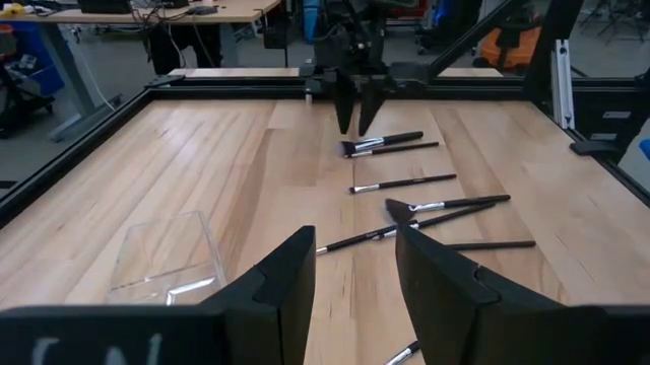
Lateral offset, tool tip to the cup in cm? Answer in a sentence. Centering the tool tip on the cup calls for a sideways translation of 16.8 cm left.
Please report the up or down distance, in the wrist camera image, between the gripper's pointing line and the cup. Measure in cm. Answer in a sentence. The up/down offset of the cup from the tool axis, in the tool frame, is 12.3 cm down.
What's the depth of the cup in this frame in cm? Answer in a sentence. The distance from the camera to the cup is 32.3 cm.
